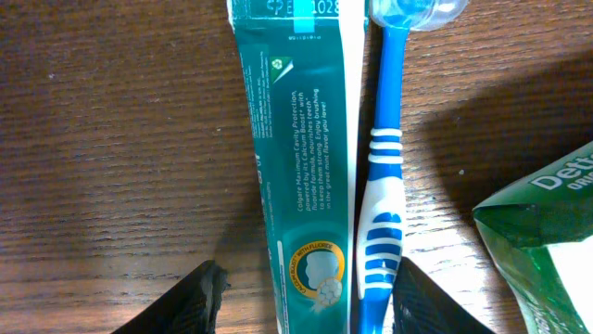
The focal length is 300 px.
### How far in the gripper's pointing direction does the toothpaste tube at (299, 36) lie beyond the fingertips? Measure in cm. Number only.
0.6

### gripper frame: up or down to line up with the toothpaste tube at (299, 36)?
up

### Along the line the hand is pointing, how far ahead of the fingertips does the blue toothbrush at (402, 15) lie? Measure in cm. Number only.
0.9

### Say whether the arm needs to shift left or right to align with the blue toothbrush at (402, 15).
right

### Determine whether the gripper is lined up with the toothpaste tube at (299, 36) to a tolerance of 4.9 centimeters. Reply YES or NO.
NO.

